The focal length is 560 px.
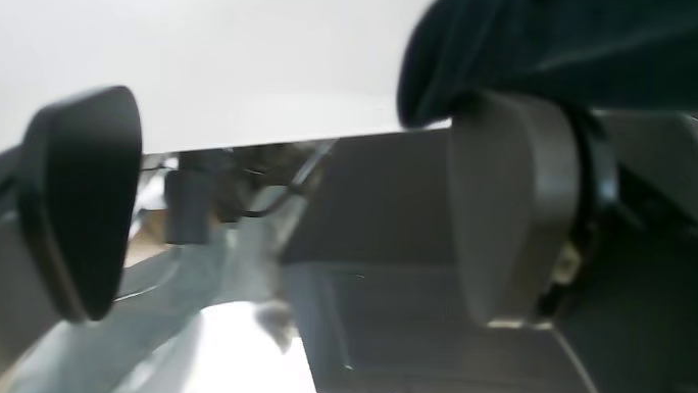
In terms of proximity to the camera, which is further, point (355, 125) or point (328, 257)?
point (328, 257)

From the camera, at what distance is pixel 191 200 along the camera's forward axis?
0.657 metres

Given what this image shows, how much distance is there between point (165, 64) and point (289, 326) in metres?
0.544

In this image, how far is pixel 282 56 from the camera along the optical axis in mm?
185

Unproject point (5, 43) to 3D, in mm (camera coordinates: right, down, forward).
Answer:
(-139, -62, 211)

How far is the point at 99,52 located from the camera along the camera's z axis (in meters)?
0.203

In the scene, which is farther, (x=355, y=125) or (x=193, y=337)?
(x=193, y=337)

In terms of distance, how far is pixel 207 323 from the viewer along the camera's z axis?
2.280ft

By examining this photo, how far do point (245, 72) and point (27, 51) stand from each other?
0.315 feet

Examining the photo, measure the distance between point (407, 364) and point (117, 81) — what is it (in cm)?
48.7

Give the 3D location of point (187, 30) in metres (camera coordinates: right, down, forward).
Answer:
(-0.057, -0.059, 0.189)

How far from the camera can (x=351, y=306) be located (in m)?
0.597

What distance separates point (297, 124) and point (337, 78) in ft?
0.079

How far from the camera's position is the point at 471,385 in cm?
60.4

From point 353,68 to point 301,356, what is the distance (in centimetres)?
55.8

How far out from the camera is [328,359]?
25.56 inches

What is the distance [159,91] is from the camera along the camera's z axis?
0.675 ft

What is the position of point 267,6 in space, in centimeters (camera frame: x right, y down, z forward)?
(-2.7, -6.2, 17.6)

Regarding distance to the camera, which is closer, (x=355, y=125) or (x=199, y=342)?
(x=355, y=125)

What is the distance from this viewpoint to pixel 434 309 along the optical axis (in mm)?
569

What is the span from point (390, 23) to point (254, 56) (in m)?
0.049
